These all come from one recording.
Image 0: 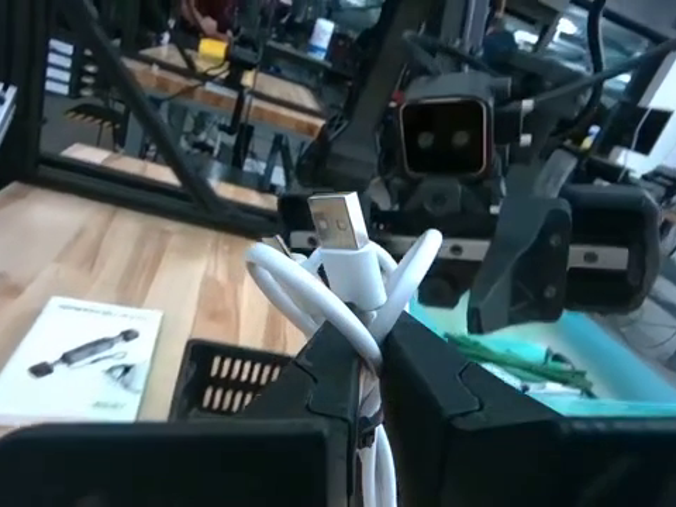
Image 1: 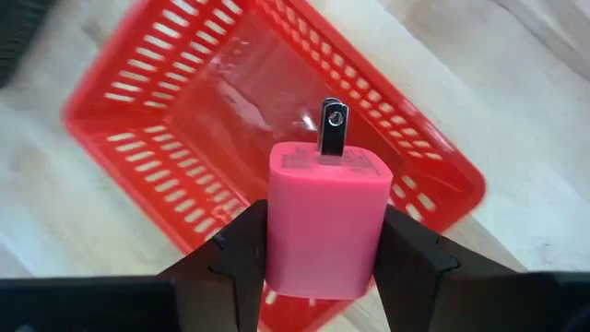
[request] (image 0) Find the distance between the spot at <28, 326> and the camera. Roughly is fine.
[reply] The camera is 337 millimeters from the spot at <28, 326>.
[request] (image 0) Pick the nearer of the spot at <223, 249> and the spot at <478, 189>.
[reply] The spot at <478, 189> sits closer.
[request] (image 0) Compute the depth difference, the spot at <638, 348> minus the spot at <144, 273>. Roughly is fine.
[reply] That's about 2512 millimeters.
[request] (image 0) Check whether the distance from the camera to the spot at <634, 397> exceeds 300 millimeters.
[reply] Yep
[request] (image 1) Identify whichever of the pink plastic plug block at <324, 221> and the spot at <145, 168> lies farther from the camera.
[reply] The spot at <145, 168>, by depth.
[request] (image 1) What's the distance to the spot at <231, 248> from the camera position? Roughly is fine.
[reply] Close to 69 millimeters.
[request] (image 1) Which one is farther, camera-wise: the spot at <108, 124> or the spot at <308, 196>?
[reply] the spot at <108, 124>
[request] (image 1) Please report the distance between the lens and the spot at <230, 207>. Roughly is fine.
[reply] Looks like 174 millimeters.
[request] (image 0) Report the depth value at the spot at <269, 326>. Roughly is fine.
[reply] Approximately 440 millimeters.
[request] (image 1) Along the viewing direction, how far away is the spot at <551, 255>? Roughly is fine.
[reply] The spot at <551, 255> sits about 163 millimeters away.
